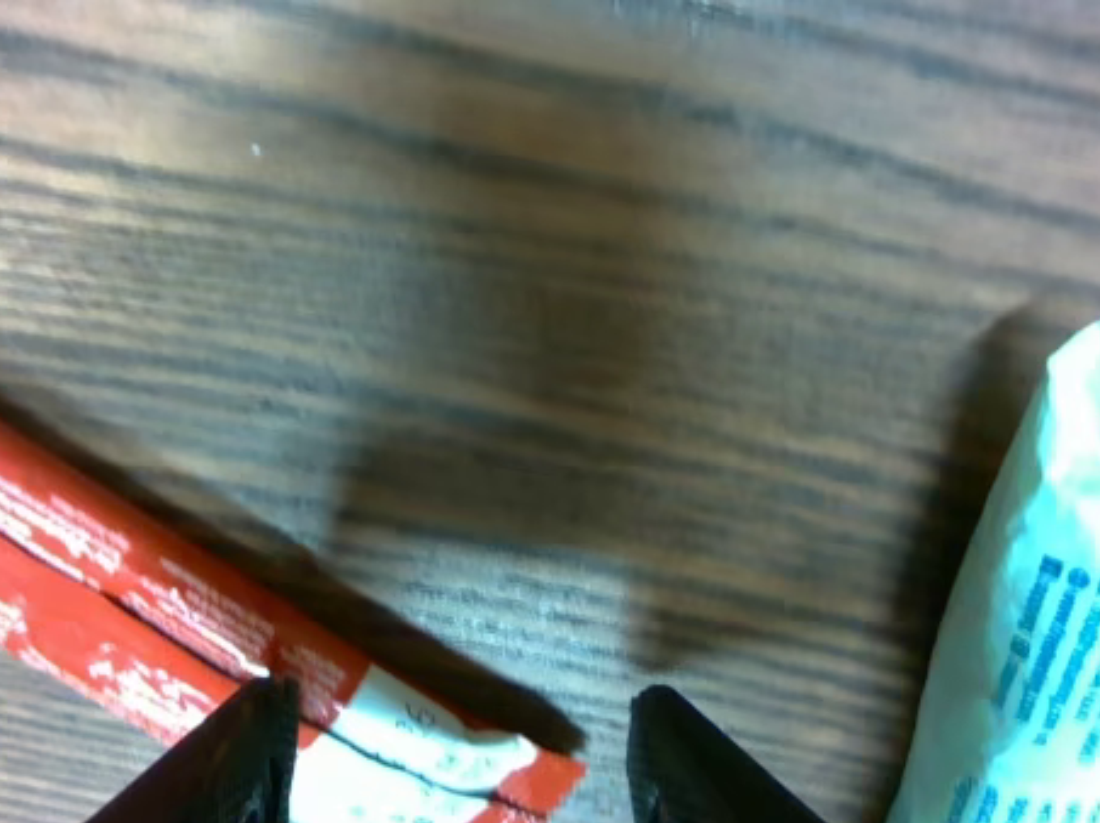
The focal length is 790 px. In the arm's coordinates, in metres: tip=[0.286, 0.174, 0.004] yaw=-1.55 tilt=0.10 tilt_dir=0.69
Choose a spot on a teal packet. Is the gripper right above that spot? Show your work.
Teal packet: pixel (1081, 744)
Where the gripper would land: (471, 659)
Error right in the picture ≈ 0.061 m
Error up in the picture ≈ 0.012 m, after correcting for the viewing angle (in raw pixels, the point is below the landing spot)
Picture right, in the arm's axes = (cos(yaw), sin(yaw)) = (cos(-1.55), sin(-1.55)) = (0.021, -1.000)
Picture up, in the arm's axes = (-sin(yaw), cos(yaw)) = (1.000, 0.021)
Move = error right × picture right + error up × picture up = 0.061 × (0.021, -1.000) + 0.012 × (1.000, 0.021) = (0.013, -0.061) m
Goal = tip + move = (0.286, 0.174) + (0.013, -0.061) = (0.299, 0.113) m
Length of the move = √(0.013² + (-0.061)²) = 0.062 m
Lined up (within 0.02 m)? 0.062 ≥ 0.02, so no
